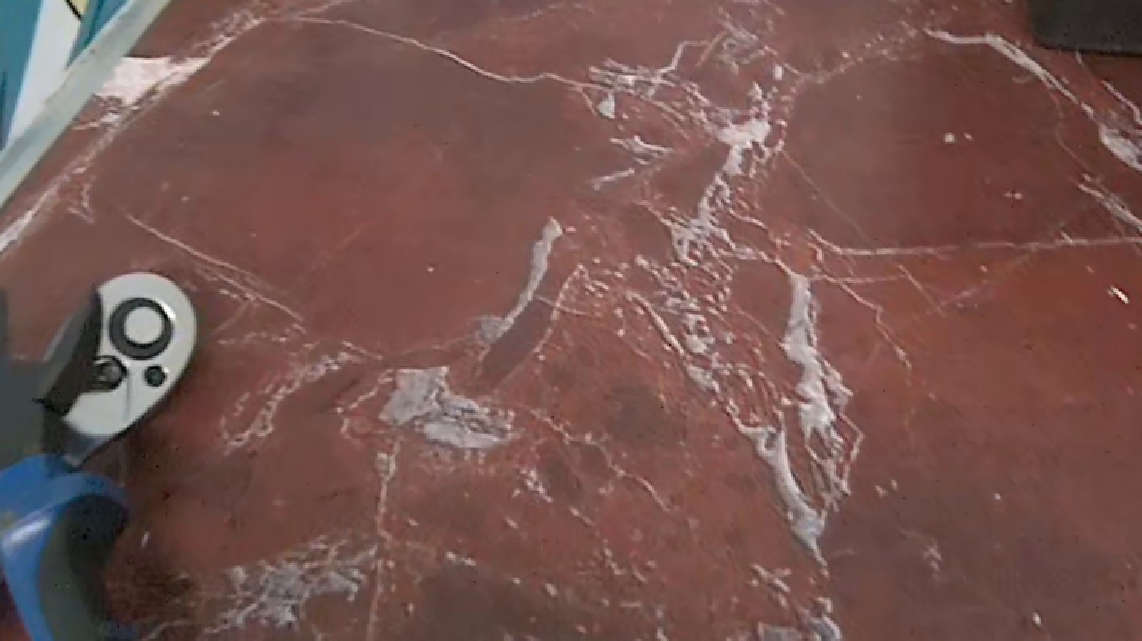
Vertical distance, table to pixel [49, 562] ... 3.0 cm
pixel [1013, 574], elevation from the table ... 0.0 cm
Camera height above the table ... 20.2 cm
